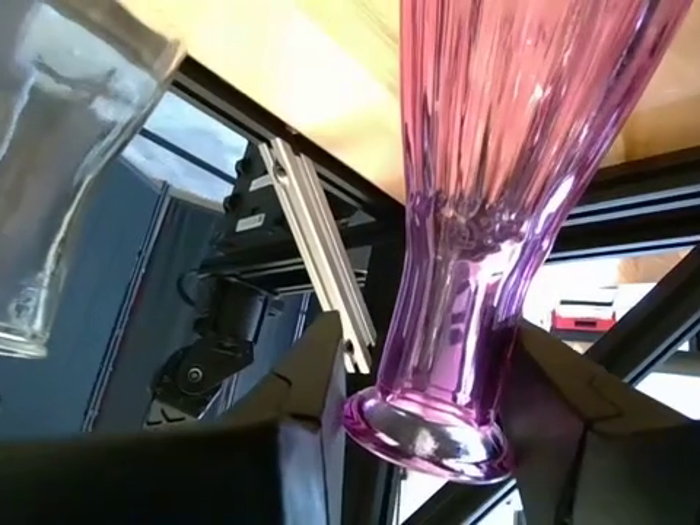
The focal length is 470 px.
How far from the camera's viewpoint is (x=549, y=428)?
0.070 metres

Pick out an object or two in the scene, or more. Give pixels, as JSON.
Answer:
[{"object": "ribbed pink glass vase", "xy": [503, 220]}]

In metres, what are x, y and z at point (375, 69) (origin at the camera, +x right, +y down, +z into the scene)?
(0.012, -0.086, 0.210)

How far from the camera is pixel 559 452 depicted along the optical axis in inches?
2.65

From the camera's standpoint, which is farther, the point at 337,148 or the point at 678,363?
the point at 678,363

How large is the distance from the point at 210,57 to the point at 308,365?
0.192m

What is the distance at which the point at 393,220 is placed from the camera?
336 millimetres

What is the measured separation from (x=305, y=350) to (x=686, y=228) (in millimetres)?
238

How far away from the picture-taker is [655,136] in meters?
0.212

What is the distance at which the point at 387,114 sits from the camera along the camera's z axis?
0.782 feet

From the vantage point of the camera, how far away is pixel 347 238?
1.152 feet

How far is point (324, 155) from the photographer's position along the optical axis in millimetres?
294

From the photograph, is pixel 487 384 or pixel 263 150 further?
pixel 263 150

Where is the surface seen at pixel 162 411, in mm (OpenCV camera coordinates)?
(-173, 139, 453)

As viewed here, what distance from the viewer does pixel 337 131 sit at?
0.856 feet

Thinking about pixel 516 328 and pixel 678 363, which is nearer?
pixel 516 328

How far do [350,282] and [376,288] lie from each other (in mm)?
30

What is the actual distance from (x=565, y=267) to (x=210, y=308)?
13.62 inches
